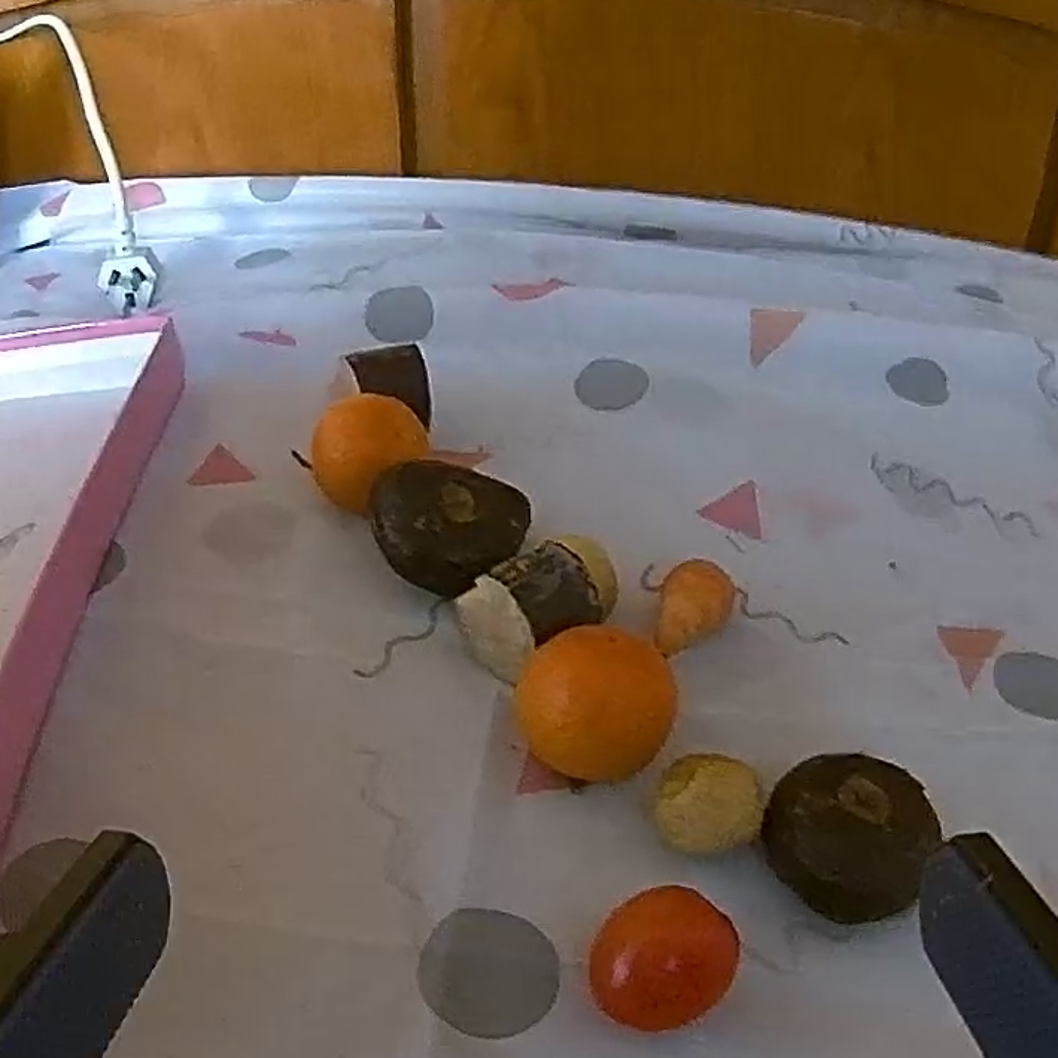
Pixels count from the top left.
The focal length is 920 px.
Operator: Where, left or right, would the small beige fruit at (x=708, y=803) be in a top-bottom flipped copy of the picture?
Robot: right
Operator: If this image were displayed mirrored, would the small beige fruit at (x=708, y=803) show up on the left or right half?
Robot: left
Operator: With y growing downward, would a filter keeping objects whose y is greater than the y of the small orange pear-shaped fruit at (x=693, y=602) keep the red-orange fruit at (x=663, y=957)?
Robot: yes
